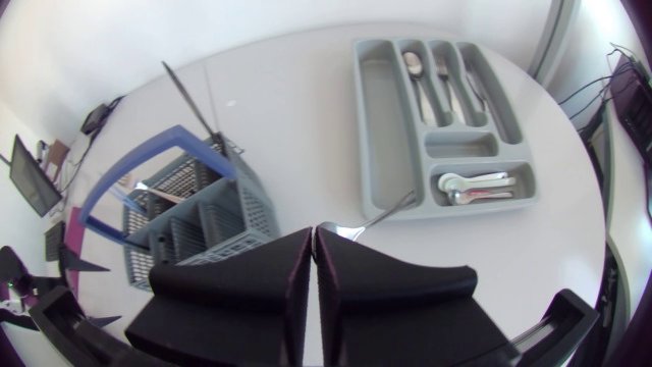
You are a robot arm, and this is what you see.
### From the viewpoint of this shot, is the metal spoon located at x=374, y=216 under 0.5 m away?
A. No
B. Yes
B. Yes

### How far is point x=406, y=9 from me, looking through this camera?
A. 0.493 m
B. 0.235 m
A. 0.493 m

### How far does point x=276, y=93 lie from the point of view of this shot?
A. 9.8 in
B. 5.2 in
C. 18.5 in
C. 18.5 in

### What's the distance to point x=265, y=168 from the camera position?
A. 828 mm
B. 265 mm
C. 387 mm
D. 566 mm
C. 387 mm

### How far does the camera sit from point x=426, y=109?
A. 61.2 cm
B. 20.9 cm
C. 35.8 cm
C. 35.8 cm

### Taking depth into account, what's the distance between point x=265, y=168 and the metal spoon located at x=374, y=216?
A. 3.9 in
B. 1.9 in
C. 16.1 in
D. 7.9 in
D. 7.9 in

